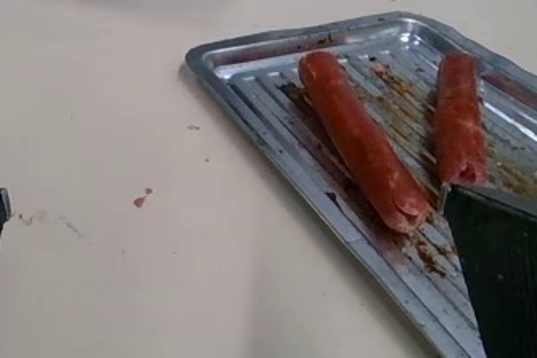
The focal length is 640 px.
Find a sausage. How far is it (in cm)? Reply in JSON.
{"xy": [389, 187], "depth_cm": 20.2}
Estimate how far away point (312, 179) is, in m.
0.217
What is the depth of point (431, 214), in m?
0.211
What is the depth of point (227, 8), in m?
0.317
